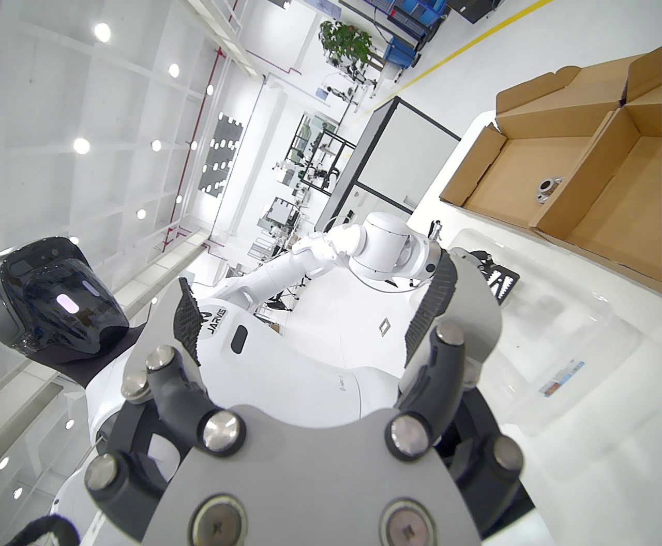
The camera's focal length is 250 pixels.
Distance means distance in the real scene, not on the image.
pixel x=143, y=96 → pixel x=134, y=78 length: 0.3 m.
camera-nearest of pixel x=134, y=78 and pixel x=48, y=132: Pixel x=48, y=132.
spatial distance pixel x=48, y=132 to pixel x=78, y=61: 0.9 m.
